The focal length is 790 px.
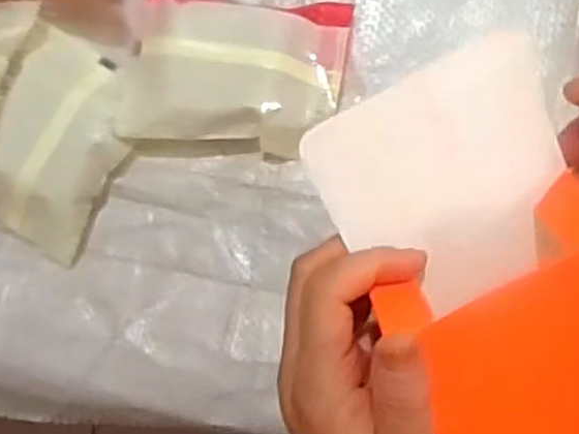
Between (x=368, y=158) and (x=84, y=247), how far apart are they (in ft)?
0.762

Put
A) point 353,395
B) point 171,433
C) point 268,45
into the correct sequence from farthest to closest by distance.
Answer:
point 171,433
point 268,45
point 353,395

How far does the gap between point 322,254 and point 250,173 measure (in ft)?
0.525

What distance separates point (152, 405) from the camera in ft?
1.514

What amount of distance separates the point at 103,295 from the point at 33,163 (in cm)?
8.7

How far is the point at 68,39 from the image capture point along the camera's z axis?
0.481m

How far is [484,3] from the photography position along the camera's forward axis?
46.0cm

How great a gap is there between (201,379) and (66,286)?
10.0cm

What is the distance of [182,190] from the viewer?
0.475 metres

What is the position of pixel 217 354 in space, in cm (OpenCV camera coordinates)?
(-4.2, 8.1, 45.8)

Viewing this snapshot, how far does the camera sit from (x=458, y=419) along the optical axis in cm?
30.3

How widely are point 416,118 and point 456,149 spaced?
0.81 inches

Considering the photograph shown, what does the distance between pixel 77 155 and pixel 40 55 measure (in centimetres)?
6.7

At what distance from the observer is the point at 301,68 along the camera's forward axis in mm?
448

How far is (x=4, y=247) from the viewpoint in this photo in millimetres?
484

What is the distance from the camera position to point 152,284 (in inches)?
18.62

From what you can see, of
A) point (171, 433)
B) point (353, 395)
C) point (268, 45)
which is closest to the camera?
point (353, 395)

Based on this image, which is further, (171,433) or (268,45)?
(171,433)

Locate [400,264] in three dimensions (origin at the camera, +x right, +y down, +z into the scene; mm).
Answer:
(43, 19, 307)

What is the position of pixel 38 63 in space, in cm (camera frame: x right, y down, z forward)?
(-14.9, -9.0, 47.5)

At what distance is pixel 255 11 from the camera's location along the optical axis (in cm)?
45.1
